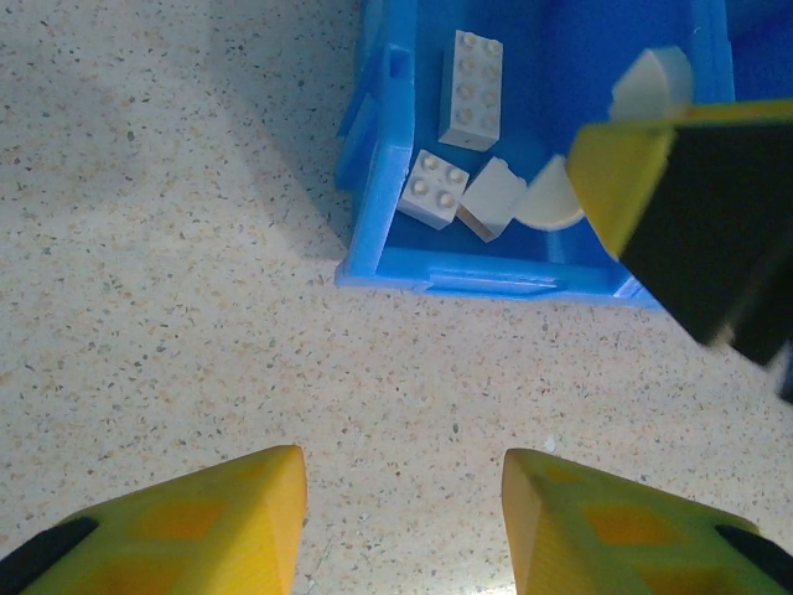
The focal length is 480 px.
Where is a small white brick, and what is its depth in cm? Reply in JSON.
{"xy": [434, 189], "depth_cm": 26.7}
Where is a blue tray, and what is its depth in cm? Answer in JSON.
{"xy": [568, 48], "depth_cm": 30.1}
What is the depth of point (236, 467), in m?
0.079
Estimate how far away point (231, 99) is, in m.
0.262
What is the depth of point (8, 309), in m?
0.219
